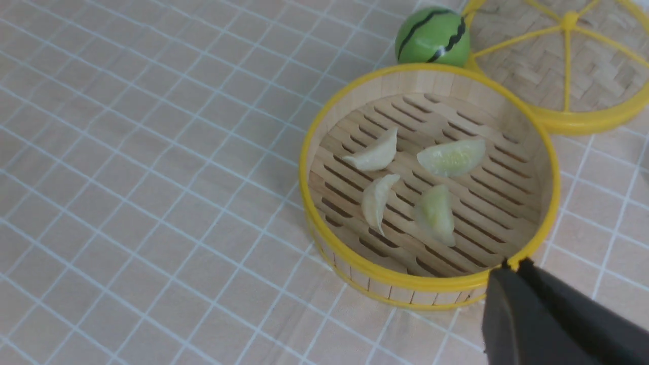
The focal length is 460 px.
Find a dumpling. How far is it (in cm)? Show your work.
Location: (372, 158)
Edge pixels: (370, 144), (384, 167)
Span in pixels = sqrt((384 - 370)**2 + (167 - 144)**2) = 27 px
True span ~ 2.5 cm
Depth = focal length * true span / span in pixels = 460 * 2.5 / 27 = 42.6 cm
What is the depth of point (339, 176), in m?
0.436
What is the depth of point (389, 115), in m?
0.470
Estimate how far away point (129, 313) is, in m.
0.420
